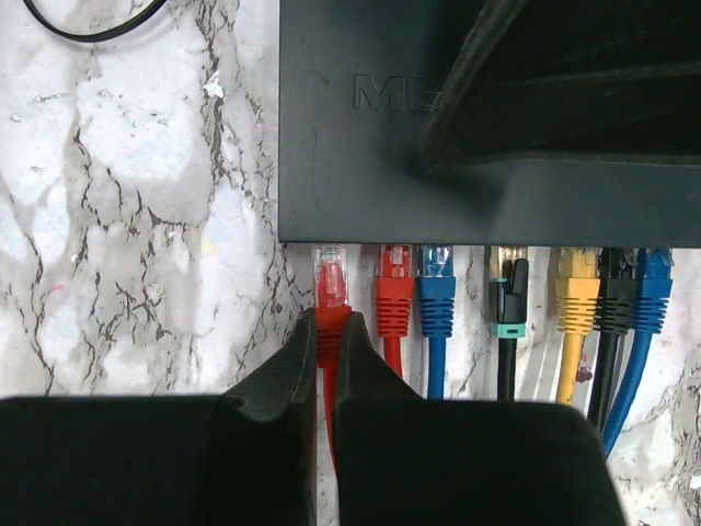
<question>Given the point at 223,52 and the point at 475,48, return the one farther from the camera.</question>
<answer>The farther one is the point at 223,52.</answer>
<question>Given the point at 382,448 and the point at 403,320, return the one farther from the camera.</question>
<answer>The farther one is the point at 403,320.</answer>
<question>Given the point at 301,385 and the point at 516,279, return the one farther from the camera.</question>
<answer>The farther one is the point at 516,279.</answer>
